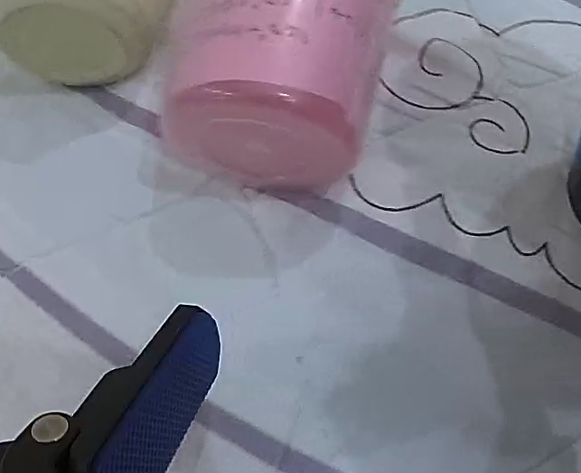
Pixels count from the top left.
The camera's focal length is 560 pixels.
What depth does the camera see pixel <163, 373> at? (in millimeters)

Looks like 102 millimeters.

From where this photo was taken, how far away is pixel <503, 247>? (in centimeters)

Close to 15.4 centimeters.

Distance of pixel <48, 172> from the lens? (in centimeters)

Pixel <48, 172> sits about 18.1 centimeters away.

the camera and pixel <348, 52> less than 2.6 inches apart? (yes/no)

no

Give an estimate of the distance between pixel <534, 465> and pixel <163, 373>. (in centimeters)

I get 9.7 centimeters.

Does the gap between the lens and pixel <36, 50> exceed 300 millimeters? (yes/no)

no

